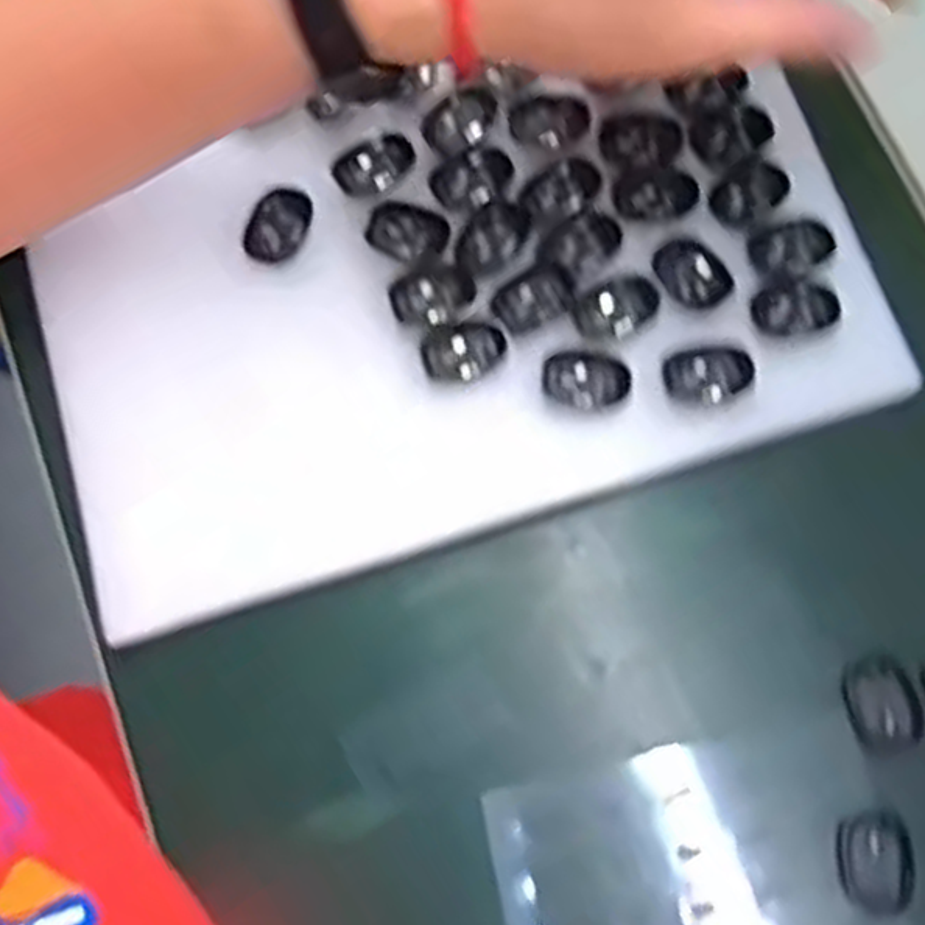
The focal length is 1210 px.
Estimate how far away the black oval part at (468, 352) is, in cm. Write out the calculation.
Edges: (419, 350), (507, 350)
Real size ~ 2.8 cm
Size in pixels = 507 - 419 = 88 px
Distance = focal length * real size / size in pixels = 1210 * 2.8 / 88 = 38.5 cm
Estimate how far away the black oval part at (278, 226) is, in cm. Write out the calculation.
Edges: (278, 187), (278, 265)
Real size ~ 2.5 cm
Size in pixels = 265 - 187 = 78 px
Distance = focal length * real size / size in pixels = 1210 * 2.5 / 78 = 38.8 cm
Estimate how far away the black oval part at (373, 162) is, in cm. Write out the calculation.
Edges: (340, 188), (411, 143)
Real size ~ 2.8 cm
Size in pixels = sqrt((411 - 340)**2 + (188 - 143)**2) = 84 px
Distance = focal length * real size / size in pixels = 1210 * 2.8 / 84 = 40.3 cm
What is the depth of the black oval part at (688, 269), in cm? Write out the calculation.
Edges: (666, 242), (718, 305)
Real size ~ 2.6 cm
Size in pixels = sqrt((718 - 666)**2 + (305 - 242)**2) = 82 px
Distance = focal length * real size / size in pixels = 1210 * 2.6 / 82 = 38.4 cm
